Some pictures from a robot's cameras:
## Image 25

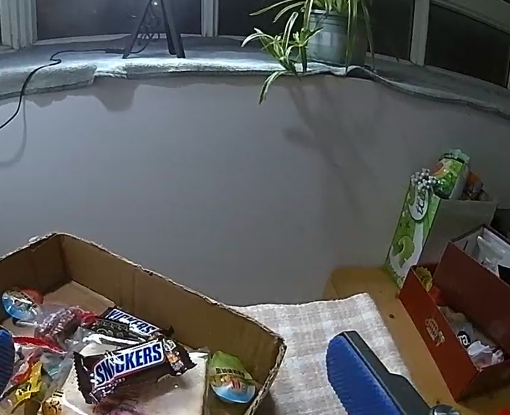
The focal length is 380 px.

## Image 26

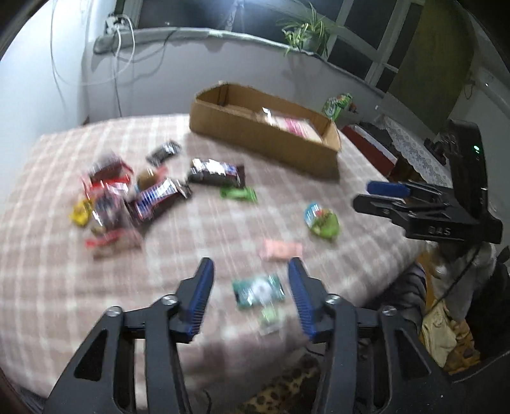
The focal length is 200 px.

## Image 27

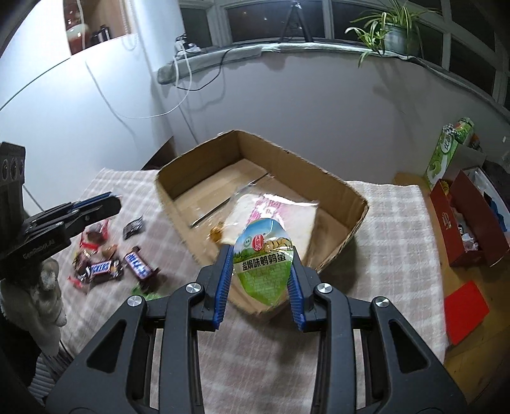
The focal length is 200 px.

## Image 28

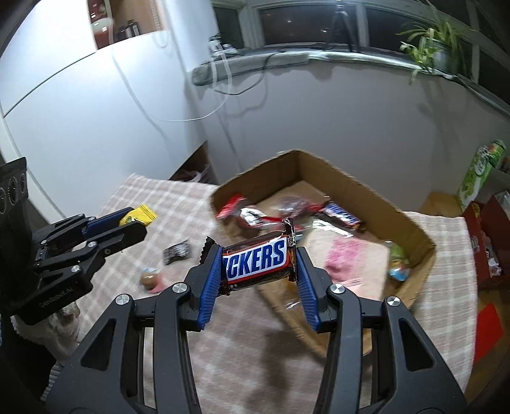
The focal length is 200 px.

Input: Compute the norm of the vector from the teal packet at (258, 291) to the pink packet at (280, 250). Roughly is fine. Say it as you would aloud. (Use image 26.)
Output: five centimetres
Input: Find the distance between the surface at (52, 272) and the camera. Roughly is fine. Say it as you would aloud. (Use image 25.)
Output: thirty-five centimetres
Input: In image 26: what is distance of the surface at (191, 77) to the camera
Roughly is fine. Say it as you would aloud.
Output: fifty-nine centimetres
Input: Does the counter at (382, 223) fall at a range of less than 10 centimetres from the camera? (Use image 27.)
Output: no
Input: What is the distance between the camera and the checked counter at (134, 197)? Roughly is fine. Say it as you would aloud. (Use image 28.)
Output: forty-one centimetres
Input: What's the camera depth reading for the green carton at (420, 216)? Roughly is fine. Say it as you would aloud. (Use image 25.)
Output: seventy-six centimetres
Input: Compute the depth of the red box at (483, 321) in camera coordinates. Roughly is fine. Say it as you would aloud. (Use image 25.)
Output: sixty-one centimetres
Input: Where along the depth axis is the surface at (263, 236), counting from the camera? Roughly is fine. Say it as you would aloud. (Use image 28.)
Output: twelve centimetres
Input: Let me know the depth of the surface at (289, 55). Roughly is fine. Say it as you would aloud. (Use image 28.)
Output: forty-five centimetres
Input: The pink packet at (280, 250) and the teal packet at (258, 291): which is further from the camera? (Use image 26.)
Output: the pink packet
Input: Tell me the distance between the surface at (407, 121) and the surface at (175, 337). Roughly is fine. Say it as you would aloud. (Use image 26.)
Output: one hundred seventy-four centimetres
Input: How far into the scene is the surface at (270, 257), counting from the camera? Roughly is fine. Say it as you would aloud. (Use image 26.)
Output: twenty centimetres
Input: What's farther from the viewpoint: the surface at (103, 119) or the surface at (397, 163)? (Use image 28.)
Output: the surface at (397, 163)
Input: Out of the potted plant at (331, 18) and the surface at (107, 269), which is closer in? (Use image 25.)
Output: the surface at (107, 269)
